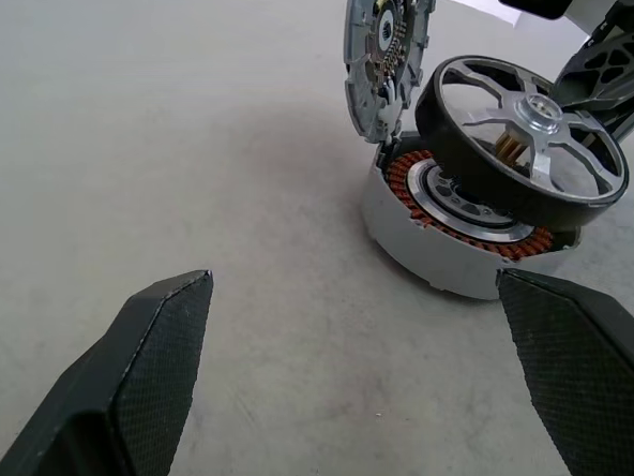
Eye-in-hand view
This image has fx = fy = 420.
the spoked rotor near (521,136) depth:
142 millimeters
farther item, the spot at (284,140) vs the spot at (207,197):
the spot at (284,140)
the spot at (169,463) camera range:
75 millimeters
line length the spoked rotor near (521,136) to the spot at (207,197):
121 millimeters
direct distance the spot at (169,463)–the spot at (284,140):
170 millimeters
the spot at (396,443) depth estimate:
123 millimeters
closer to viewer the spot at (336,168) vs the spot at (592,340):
the spot at (592,340)
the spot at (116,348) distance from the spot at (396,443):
92 millimeters
